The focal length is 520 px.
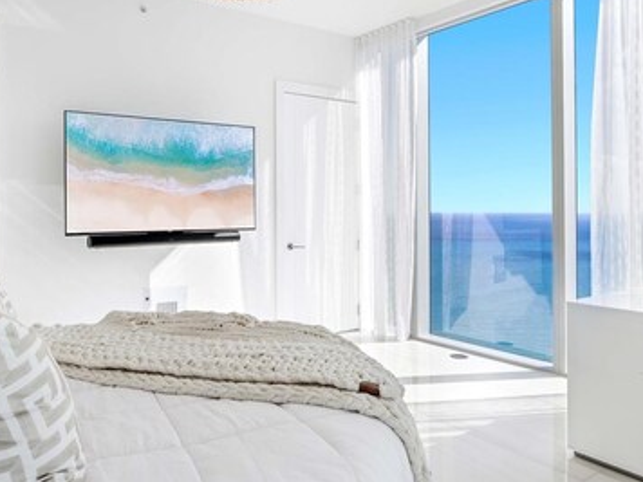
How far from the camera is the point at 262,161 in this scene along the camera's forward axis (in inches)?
161

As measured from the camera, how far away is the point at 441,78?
4.39 m

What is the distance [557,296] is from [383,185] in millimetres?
1574

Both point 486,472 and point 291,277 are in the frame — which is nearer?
point 486,472

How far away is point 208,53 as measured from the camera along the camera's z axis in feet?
12.3

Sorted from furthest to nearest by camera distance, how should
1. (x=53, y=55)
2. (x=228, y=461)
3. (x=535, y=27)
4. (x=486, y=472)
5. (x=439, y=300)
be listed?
1. (x=439, y=300)
2. (x=535, y=27)
3. (x=53, y=55)
4. (x=486, y=472)
5. (x=228, y=461)

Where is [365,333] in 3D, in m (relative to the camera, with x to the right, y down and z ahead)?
(0.37, 0.81, 4.77)

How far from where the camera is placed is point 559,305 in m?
3.69

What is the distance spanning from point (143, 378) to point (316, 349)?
0.55 metres

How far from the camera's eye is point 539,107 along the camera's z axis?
381cm

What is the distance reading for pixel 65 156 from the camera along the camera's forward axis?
3008mm

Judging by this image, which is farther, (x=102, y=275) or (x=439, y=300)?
(x=439, y=300)

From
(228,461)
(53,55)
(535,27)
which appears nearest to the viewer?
(228,461)

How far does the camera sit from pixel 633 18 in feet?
9.94

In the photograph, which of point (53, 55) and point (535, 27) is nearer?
point (53, 55)

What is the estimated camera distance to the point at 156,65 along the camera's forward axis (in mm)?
3479

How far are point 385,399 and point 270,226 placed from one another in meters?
2.82

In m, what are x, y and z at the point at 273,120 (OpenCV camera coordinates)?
(-0.40, -1.00, 4.14)

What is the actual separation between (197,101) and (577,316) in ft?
9.04

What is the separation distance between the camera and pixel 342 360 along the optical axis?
5.39 ft

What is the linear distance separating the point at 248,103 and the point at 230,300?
1546 millimetres

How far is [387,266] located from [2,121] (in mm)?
3121

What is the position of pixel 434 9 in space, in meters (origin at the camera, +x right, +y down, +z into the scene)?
(0.88, -1.84, 4.10)
